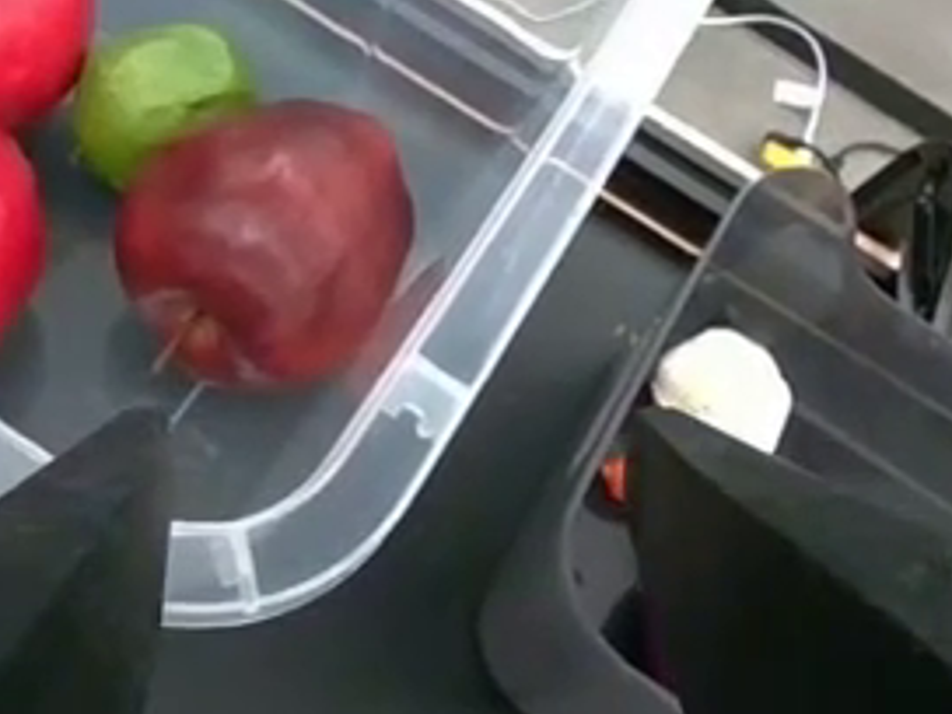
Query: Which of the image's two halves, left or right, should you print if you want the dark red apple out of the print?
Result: right
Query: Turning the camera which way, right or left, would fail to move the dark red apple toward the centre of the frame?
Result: right
